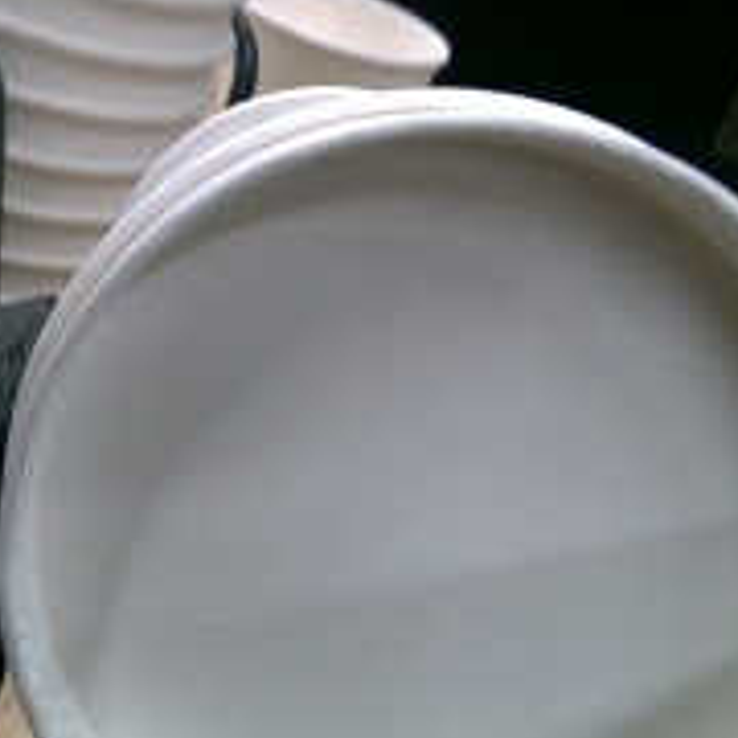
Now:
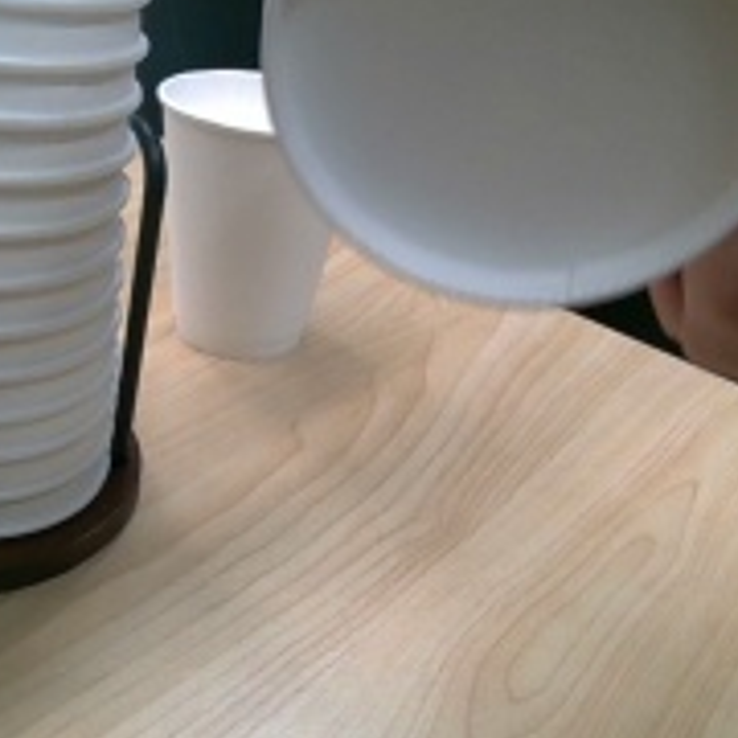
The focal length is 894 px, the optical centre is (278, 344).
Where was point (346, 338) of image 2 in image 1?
hidden
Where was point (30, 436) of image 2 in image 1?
hidden
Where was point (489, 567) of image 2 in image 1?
hidden
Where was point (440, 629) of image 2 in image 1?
hidden
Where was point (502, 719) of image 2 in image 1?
hidden
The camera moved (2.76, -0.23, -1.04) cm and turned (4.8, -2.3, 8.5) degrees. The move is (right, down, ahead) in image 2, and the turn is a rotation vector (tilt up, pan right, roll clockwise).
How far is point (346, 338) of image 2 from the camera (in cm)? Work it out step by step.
Match in image 1: hidden, so can't triangulate
Estimated depth ≈ 42.9 cm
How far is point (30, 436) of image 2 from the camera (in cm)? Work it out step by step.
Match in image 1: hidden, so can't triangulate
Estimated depth ≈ 25.7 cm
